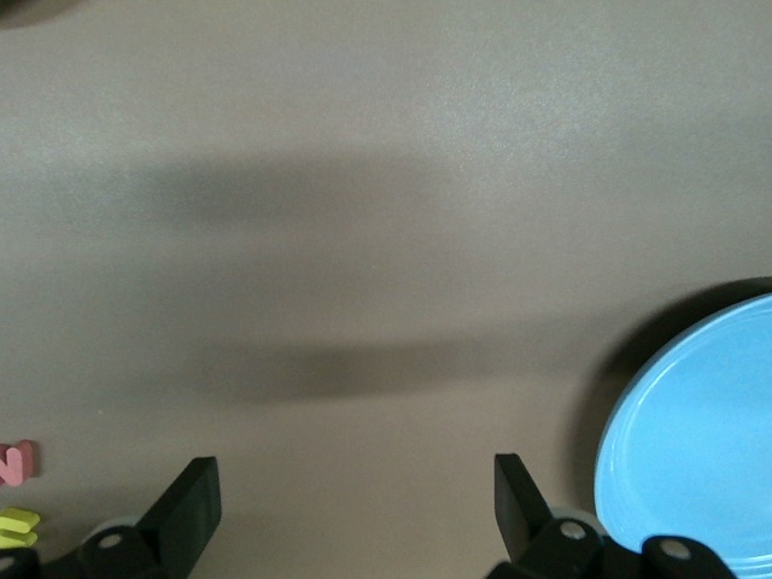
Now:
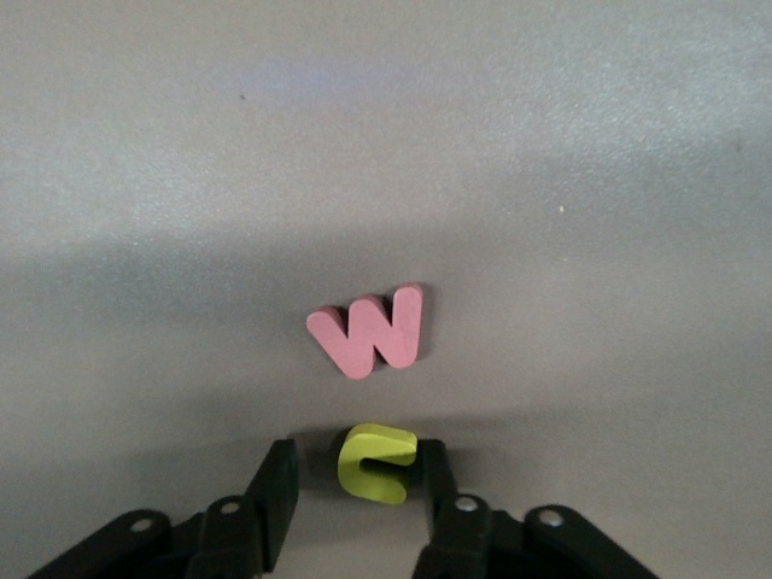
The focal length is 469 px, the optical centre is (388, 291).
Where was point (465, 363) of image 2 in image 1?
[60, 480]
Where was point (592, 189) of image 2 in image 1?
[114, 404]
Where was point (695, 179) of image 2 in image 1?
[164, 404]
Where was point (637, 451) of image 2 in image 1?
hidden
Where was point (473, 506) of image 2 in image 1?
on the gripper
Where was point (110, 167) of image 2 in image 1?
out of view
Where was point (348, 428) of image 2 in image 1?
out of view
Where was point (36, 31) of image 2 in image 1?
out of view
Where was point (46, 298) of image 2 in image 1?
out of view
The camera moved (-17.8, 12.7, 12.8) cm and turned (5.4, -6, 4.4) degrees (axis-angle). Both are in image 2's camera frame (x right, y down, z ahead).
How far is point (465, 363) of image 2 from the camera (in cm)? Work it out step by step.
Same point in image 1: (60, 480)
Lens distortion: small
Without the rotation = (60, 480) rotated by (-5.4, 6, -4.4) degrees = (132, 542)
Disparity in x = 132 − 465 = -333 px
Pixels from centre = 132 − 388 = -256 px
Depth = (focal length × move right − pixels from centre × move ahead) / disparity = (469 × (-17.8) − (-256) × 12.8) / (-333) = (-8348.2 − (-3276.8)) / (-333) = -5071.4 / (-333) = 15.2 cm
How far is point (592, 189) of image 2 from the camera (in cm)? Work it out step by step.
Same point in image 1: (114, 404)
Lens distortion: small
Without the rotation = (114, 404) rotated by (-5.4, 6, -4.4) degrees = (180, 463)
Disparity in x = 180 − 592 = -412 px
Pixels from centre = 180 − 388 = -208 px
Depth = (focal length × move right − pixels from centre × move ahead) / disparity = (469 × (-17.8) − (-208) × 12.8) / (-412) = (-8348.2 − (-2662.4)) / (-412) = -5685.8 / (-412) = 13.8 cm
